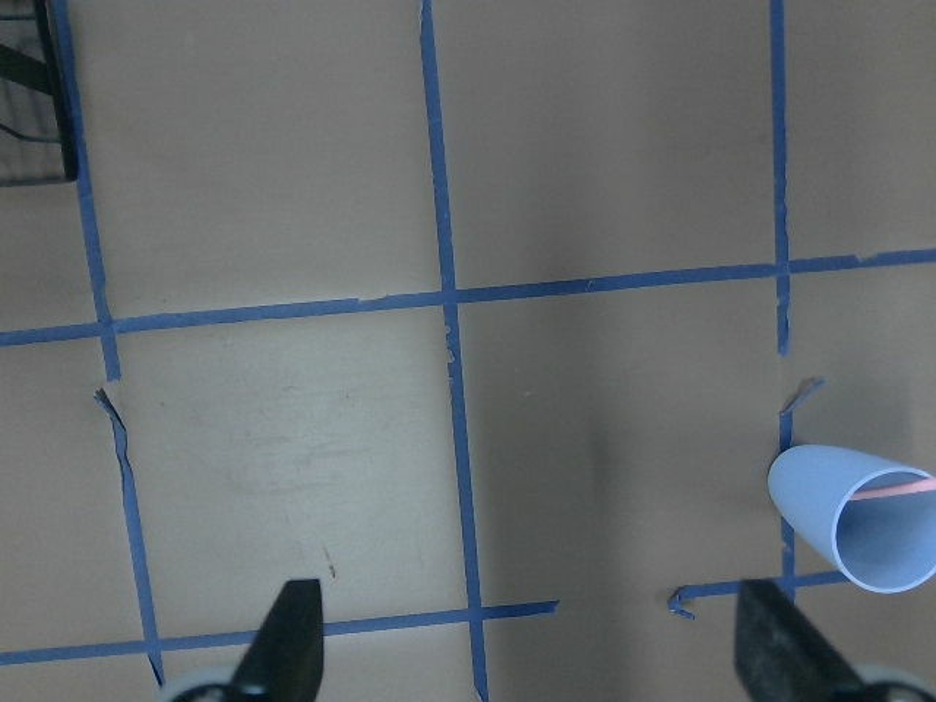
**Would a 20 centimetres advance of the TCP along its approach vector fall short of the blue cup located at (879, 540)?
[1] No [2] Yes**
2

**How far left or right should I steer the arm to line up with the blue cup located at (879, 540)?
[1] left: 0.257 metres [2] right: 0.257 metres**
2

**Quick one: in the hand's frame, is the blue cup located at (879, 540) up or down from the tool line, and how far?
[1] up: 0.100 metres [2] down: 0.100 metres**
2

